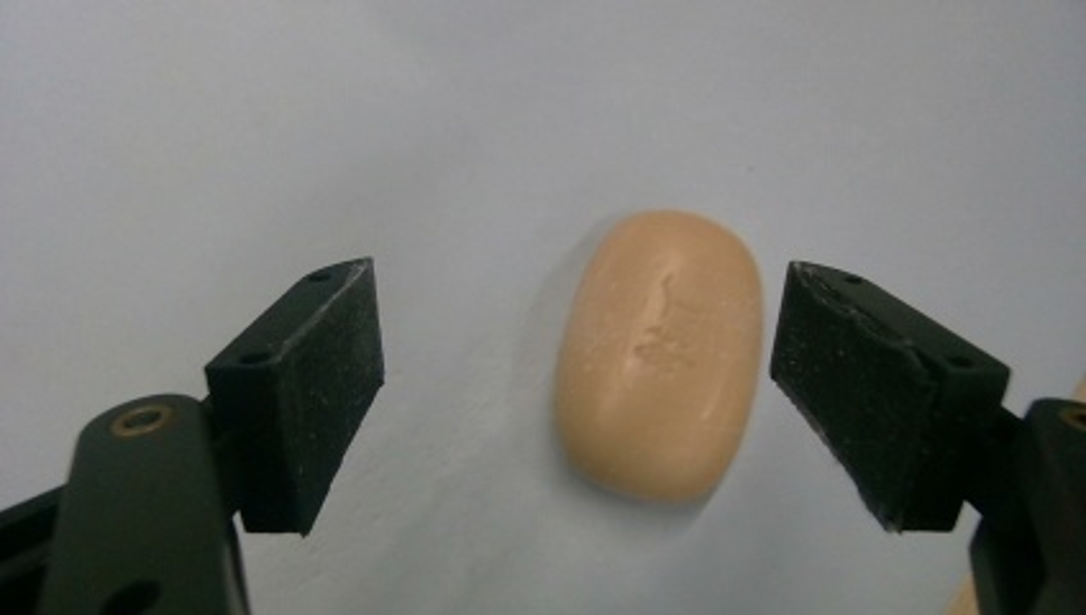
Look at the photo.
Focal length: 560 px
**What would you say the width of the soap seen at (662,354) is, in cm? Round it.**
My estimate is 6 centimetres.

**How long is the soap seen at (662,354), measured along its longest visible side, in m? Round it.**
It's about 0.09 metres long.

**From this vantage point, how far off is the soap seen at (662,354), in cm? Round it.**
About 16 centimetres from the camera.

